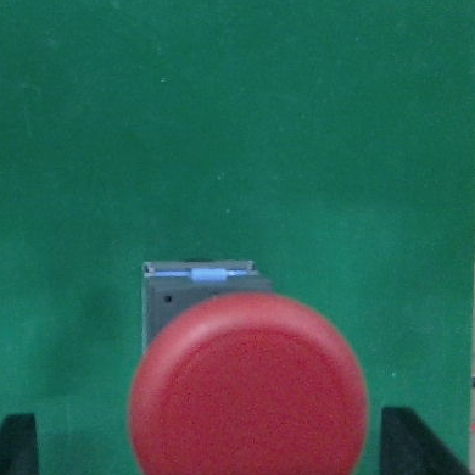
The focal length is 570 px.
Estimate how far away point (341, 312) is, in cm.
16.0
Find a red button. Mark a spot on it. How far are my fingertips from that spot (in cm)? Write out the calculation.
Where the fingertips would meet: at (205, 424), depth ≈ 16.0 cm
Red button: at (249, 414), depth ≈ 11.3 cm
Forward = object depth − fingertip depth = 11.3 − 16.0 = -4.7 cm
Right of the fingertips ≈ 0.5 cm
Down from the fingertips ≈ -1.9 cm
Straight-line distance = √(forward² + right² + down²) = √((-4.7)² + 0.5² + (-1.9)²) = 5.1 cm
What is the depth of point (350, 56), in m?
0.158
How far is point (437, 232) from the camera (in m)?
0.160
